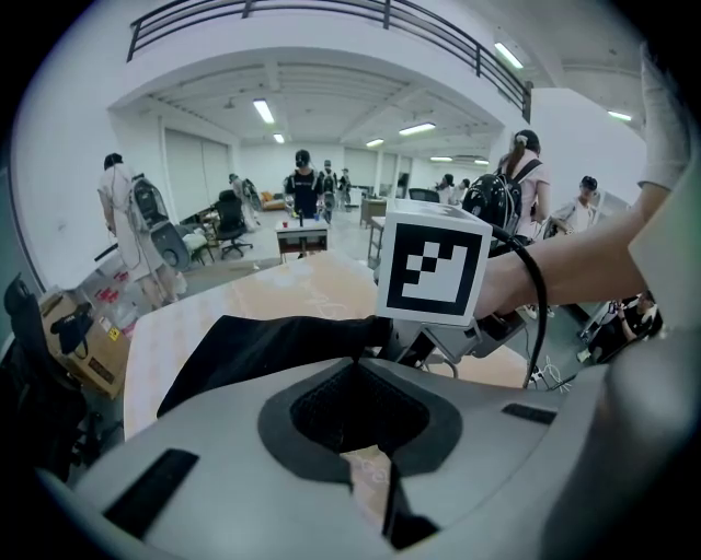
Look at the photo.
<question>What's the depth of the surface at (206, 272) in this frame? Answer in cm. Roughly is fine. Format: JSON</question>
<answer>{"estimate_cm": 210}</answer>
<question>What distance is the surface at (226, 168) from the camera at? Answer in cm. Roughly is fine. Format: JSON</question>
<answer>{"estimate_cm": 381}</answer>
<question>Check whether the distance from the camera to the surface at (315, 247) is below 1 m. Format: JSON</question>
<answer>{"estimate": false}</answer>
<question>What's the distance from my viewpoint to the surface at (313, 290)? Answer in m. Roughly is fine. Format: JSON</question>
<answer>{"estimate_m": 0.43}</answer>
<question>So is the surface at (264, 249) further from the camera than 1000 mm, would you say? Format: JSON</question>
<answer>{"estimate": true}</answer>
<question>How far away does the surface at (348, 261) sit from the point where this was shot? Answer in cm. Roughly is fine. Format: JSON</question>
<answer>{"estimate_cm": 58}</answer>
